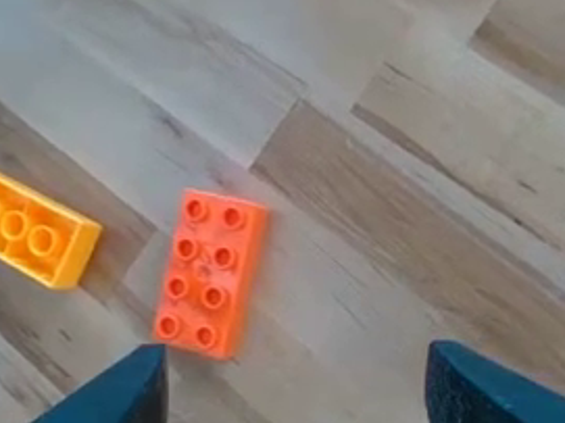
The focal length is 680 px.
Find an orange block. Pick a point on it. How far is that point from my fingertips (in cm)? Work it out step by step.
Where the fingertips would meet: pixel (303, 371), depth ~ 10.9 cm
Orange block: pixel (7, 217), depth ~ 29.8 cm
Ahead = object depth - fingertip depth = 29.8 - 10.9 = 18.9 cm
Right of the fingertips ~ -11.2 cm
Down from the fingertips ~ -3.5 cm
Straight-line distance = sqrt(ahead**2 + right**2 + down**2) = sqrt(18.9**2 + (-11.2)**2 + (-3.5)**2) = 22.2 cm
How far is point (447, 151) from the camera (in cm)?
26.9
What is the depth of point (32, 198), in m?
0.300
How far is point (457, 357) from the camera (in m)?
0.100
